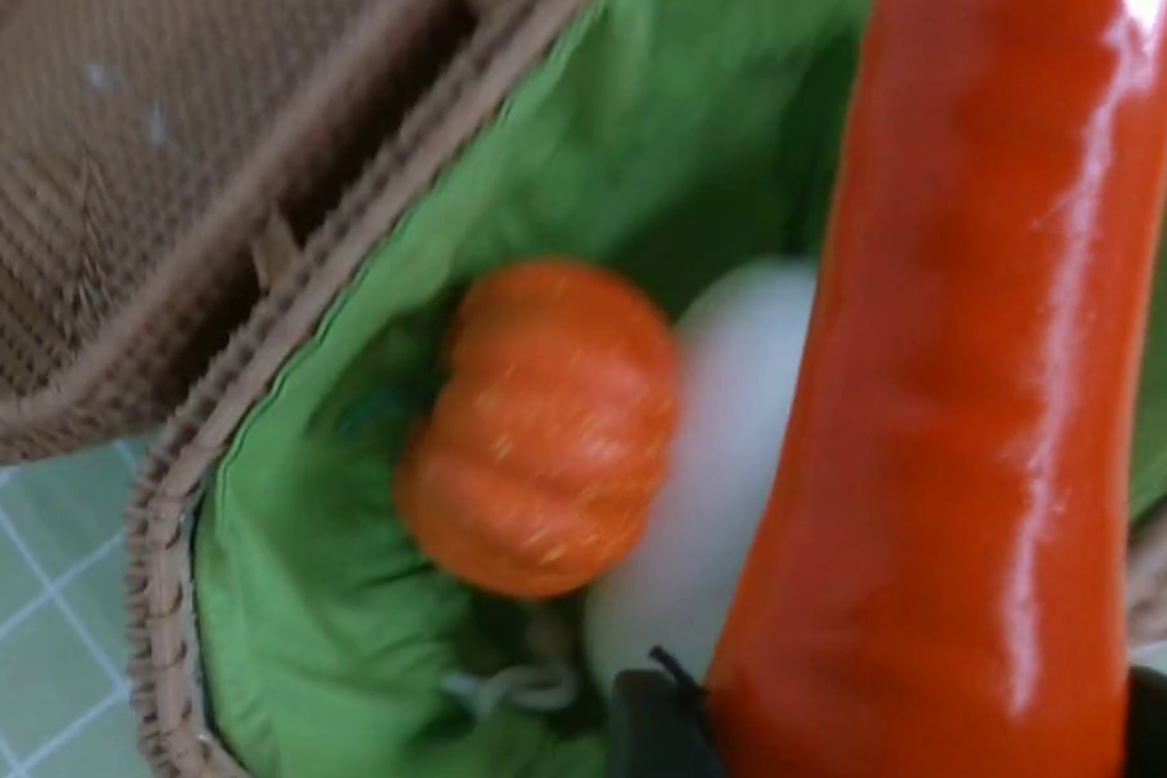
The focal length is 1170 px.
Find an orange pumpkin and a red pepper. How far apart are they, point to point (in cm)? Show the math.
Orange pumpkin: pixel (530, 472), depth: about 24.4 cm
Red pepper: pixel (917, 680), depth: about 9.4 cm
Offset in the image plane: about 2.4 cm
Depth offset = 24.4 - 9.4 = 15.0 cm
Straight-line distance = sqrt(offset in the image plane^2 + depth offset^2) = sqrt(2.4^2 + 15.0^2) = 15.2 cm
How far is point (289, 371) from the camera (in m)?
0.241
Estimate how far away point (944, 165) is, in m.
0.098
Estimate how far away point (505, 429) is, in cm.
24.3
